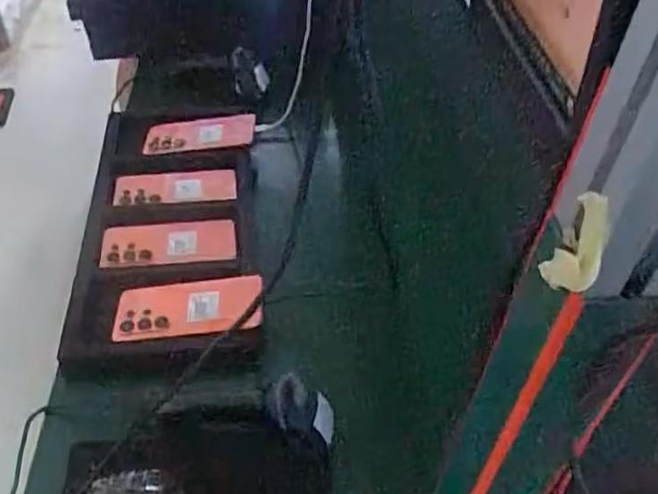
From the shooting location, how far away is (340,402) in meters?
0.600

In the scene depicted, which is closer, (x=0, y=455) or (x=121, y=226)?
(x=121, y=226)

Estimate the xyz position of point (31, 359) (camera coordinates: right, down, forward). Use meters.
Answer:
(-0.818, 0.308, 1.749)

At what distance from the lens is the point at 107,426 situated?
2.073 feet

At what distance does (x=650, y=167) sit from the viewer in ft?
0.734

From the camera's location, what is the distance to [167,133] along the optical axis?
0.984 m

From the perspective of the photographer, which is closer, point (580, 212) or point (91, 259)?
point (580, 212)

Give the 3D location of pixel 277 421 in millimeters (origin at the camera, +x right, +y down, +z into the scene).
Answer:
(-49, 165, 614)

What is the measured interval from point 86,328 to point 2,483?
1.203m

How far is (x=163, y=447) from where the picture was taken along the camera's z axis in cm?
61.0

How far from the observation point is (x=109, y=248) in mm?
797

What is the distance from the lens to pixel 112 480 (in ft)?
1.889

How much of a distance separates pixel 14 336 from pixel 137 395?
1.287 metres

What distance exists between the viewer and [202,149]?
95.5 cm

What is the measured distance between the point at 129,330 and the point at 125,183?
10.39 inches

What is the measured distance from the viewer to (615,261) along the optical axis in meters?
0.250

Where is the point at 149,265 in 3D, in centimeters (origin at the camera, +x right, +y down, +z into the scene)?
(-22.0, 2.3, 78.6)

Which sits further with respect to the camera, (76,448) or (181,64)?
(181,64)

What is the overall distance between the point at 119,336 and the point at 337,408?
0.889 ft

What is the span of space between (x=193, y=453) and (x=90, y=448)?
0.337 ft

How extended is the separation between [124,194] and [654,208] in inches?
29.99

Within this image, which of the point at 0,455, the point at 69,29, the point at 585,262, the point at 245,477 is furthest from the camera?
the point at 69,29

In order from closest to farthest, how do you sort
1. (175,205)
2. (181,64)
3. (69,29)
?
(175,205) → (181,64) → (69,29)
